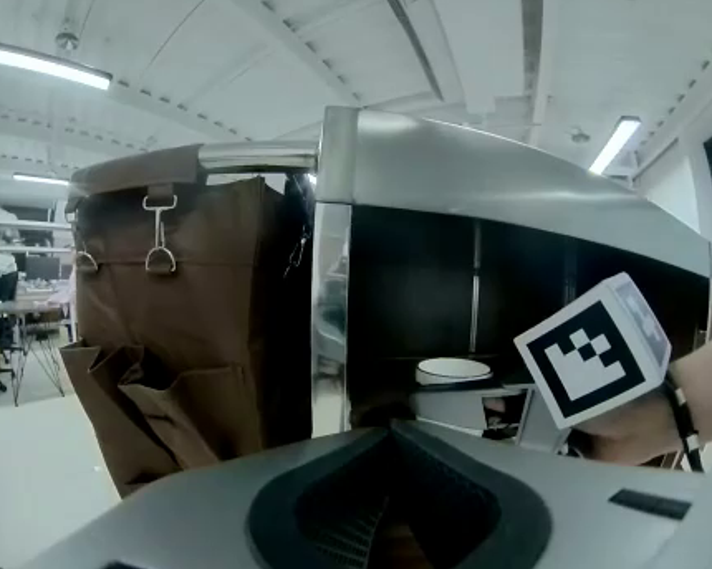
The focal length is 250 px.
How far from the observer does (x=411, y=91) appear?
2131 millimetres

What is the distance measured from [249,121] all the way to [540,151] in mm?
3448

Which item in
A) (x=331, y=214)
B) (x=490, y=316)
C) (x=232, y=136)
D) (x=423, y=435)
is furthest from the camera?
(x=232, y=136)

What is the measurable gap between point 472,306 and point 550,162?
0.509m

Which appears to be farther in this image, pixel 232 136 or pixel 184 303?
pixel 232 136

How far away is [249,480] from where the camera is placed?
0.060 m

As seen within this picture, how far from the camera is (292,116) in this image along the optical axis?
2632 millimetres

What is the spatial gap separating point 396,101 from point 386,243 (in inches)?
98.48

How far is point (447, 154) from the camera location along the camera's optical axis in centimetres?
17.4

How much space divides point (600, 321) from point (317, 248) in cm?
17.6

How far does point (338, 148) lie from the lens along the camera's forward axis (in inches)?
6.71

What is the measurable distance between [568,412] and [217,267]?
250 millimetres

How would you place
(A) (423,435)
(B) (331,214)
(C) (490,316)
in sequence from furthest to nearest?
1. (C) (490,316)
2. (B) (331,214)
3. (A) (423,435)

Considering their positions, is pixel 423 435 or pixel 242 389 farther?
pixel 242 389

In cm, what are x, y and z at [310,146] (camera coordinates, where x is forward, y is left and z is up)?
(18.0, 3.6, 10.5)

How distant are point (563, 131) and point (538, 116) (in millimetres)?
402

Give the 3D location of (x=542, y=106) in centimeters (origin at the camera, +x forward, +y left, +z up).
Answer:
(169.4, -165.4, 170.7)

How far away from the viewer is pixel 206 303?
181mm

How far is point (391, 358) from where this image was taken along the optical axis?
611 mm

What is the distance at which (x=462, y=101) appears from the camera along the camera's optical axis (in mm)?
1831

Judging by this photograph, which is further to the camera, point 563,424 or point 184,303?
point 184,303

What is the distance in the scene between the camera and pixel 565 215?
17.9 cm

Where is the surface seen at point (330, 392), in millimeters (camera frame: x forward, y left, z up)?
(169, 19, -77)
